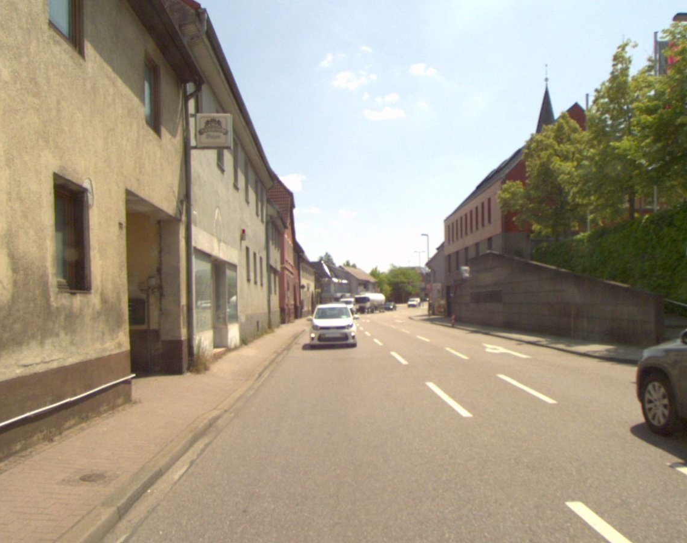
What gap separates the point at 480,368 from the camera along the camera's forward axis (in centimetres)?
1231

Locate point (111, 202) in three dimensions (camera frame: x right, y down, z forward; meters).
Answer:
(-3.06, -0.90, 7.33)

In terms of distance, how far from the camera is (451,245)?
2074 inches

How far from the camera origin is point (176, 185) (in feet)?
35.2

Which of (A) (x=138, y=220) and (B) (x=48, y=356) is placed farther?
(A) (x=138, y=220)

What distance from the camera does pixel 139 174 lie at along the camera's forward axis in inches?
336

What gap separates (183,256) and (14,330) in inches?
241

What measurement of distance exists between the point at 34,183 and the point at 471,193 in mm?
50543

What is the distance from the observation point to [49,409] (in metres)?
5.42

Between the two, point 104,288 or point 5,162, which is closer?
point 5,162

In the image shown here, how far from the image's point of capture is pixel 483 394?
9212 millimetres

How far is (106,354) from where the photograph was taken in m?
6.97

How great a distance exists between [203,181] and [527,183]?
21.7 metres

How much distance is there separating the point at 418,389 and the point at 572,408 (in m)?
2.81

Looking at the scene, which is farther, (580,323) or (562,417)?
(580,323)

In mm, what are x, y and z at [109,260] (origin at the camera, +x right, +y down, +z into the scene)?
(-3028, -118, 7158)

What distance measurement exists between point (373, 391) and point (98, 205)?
18.5 ft

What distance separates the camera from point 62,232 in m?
6.39

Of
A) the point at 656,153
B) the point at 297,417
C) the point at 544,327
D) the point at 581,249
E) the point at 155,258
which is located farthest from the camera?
the point at 581,249

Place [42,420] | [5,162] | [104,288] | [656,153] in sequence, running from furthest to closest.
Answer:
[656,153], [104,288], [42,420], [5,162]

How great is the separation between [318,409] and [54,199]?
15.5 feet

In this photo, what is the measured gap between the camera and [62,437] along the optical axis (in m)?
5.73

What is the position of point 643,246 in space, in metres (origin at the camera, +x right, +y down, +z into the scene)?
(10.78, -0.86, 19.95)
